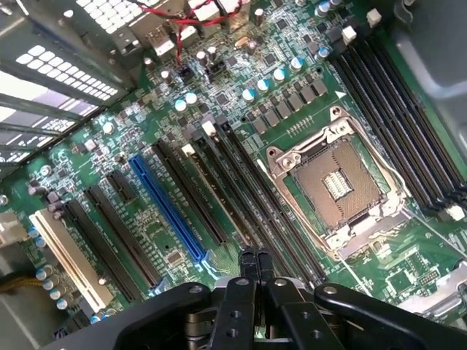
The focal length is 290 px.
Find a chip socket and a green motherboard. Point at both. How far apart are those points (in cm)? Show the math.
Chip socket: at (339, 186), depth ≈ 21.5 cm
Green motherboard: at (414, 249), depth ≈ 21.8 cm
Gap across the image ≈ 7.7 cm
Depth gap = 21.8 − 21.5 = 0.3 cm
Total distance = √(gap across the image² + depth gap²) = √(7.7² + 0.3²) = 7.7 cm
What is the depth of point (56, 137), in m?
0.211
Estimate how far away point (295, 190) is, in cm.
21.6
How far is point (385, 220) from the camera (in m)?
0.208
